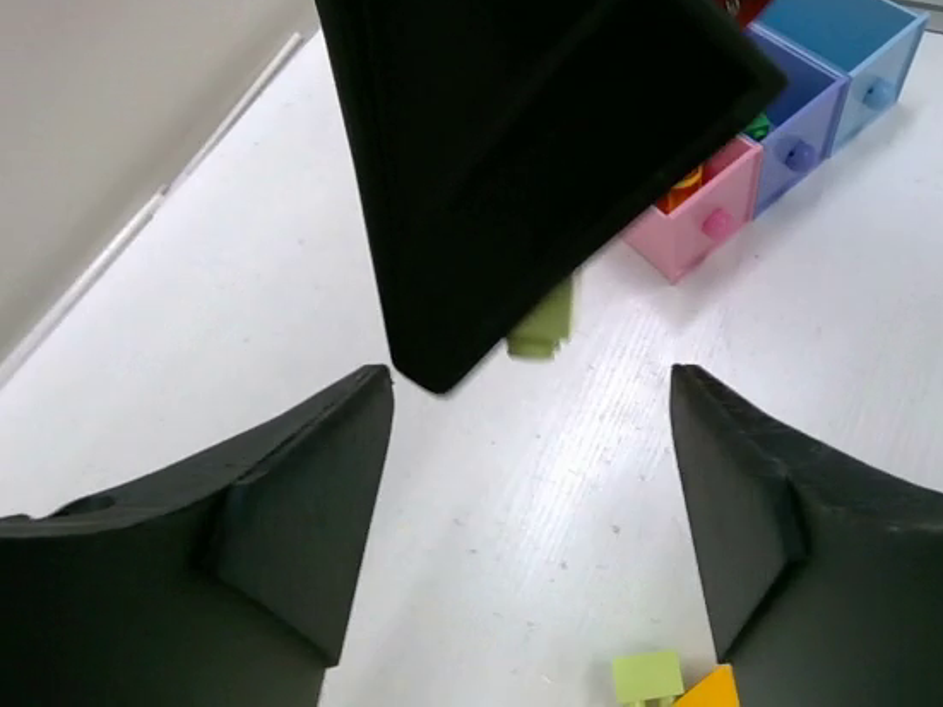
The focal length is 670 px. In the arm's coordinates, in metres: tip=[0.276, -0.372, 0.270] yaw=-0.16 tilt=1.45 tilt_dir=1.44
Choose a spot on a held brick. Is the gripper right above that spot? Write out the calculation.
Held brick: at (545, 322)
Where the gripper would land: (526, 378)
Gap right in the image: about 0.010 m
Gap up in the image: about -0.003 m
Image right, in the arm's axes = (cos(yaw), sin(yaw)) = (cos(-0.16), sin(-0.16)) = (0.987, -0.159)
Image up, in the arm's axes = (-sin(yaw), cos(yaw)) = (0.159, 0.987)
Move = gap right * image right + gap up * image up = 0.010 * (0.987, -0.159) + (-0.003) * (0.159, 0.987) = (0.009, -0.005) m
New position = tip + move = (0.276, -0.372) + (0.009, -0.005) = (0.285, -0.377) m
Length of the move = sqrt(0.009^2 + (-0.005)^2) = 0.010 m
Lined up (within 0.02 m)? 0.010 < 0.02, so yes
